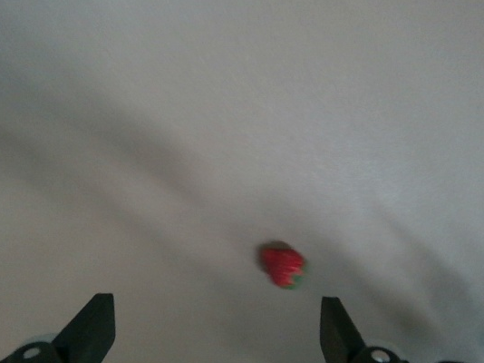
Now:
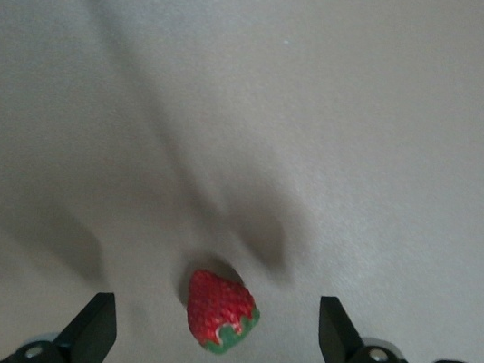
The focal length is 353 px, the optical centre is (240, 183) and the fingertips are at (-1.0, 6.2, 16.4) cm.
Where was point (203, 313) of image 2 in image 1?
[275, 271]
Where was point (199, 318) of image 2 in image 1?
[274, 274]
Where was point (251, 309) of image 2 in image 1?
[302, 260]
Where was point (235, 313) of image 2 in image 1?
[294, 266]
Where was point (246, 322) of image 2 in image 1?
[302, 268]
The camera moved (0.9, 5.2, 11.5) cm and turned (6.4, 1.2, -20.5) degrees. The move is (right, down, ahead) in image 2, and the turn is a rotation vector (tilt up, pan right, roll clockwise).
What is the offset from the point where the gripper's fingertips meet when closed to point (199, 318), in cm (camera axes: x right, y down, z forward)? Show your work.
Match in image 1: (274, 274)
Lens distortion: small, but there's too little parallax to triangulate reliably
Depth by eye ≈ 15.5 cm
Right of the camera = (x − centre x) × depth / focal length = (199 − 240) × 15.5 / 353 = -1.8 cm
Down from the camera = (y − centre y) × depth / focal length = (318 − 183) × 15.5 / 353 = 5.9 cm
From the fingertips = (right, down, depth) − fingertips = (-1.8, 5.9, 15.5) − (-1.0, 6.2, 16.4) = (-0.8, -0.3, -0.9) cm
Between the fingers? yes
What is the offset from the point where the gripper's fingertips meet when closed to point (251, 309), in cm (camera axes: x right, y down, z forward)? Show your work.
Match in image 1: (302, 260)
Lens distortion: small, but there's too little parallax to triangulate reliably
Depth by eye ≈ 16.0 cm
Right of the camera = (x − centre x) × depth / focal length = (251 − 240) × 16.0 / 353 = 0.5 cm
Down from the camera = (y − centre y) × depth / focal length = (309 − 183) × 16.0 / 353 = 5.7 cm
From the fingertips = (right, down, depth) − fingertips = (0.5, 5.7, 16.0) − (-1.0, 6.2, 16.4) = (1.5, -0.5, -0.4) cm
Between the fingers? yes
